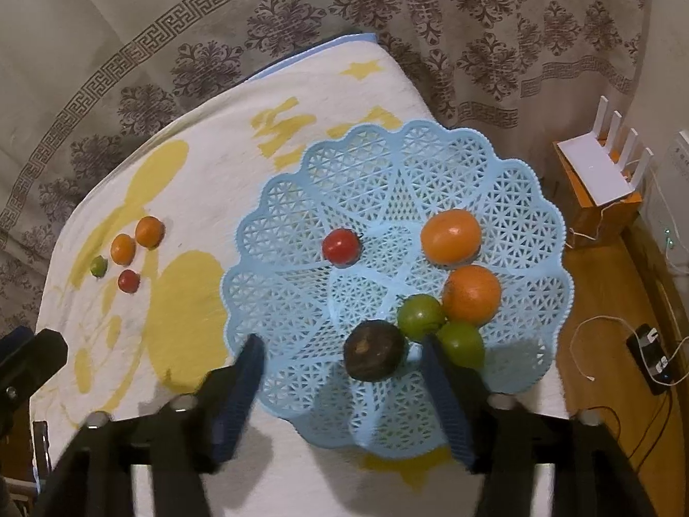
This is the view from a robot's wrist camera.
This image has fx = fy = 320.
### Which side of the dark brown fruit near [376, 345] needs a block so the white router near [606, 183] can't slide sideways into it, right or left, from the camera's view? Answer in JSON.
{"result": "right"}

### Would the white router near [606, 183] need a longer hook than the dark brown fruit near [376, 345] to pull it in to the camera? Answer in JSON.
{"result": "yes"}

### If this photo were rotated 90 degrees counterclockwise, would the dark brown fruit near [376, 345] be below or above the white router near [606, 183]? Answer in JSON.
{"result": "below"}

